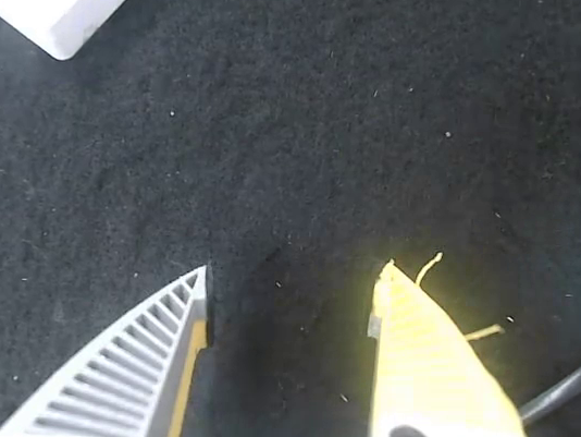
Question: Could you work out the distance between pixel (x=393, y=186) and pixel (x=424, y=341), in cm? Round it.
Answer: 6

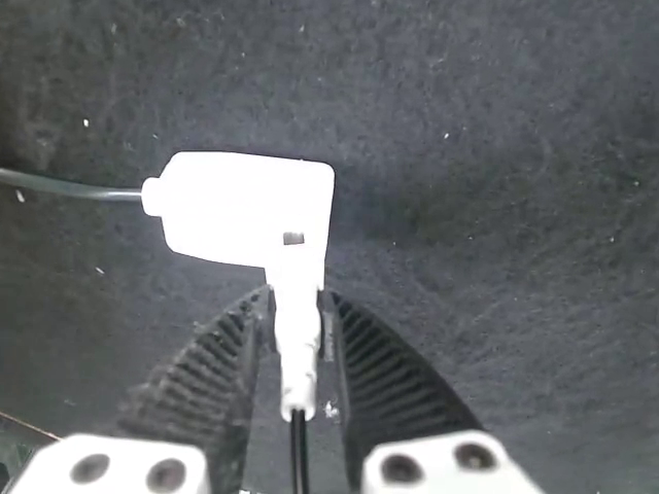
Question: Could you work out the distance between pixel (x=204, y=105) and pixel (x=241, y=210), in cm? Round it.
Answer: 3

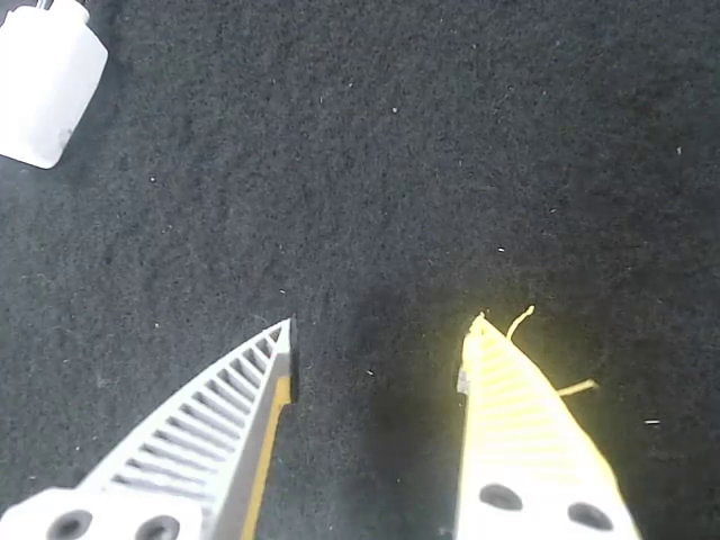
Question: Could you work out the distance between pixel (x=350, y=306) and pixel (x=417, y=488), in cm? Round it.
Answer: 5

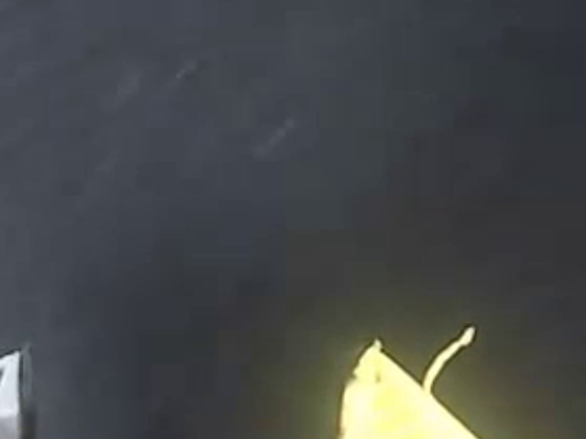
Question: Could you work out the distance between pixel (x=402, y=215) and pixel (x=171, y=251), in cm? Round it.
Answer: 4

